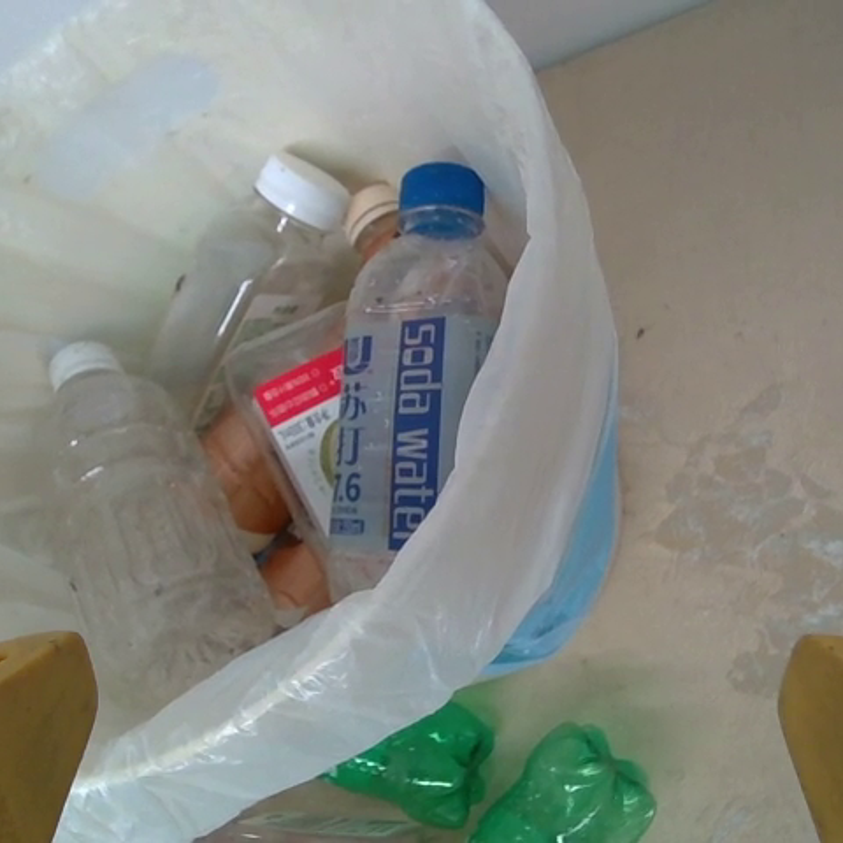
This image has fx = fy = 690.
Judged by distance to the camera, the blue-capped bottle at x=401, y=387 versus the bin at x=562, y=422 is farther.
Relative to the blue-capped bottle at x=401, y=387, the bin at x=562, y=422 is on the right in the image.
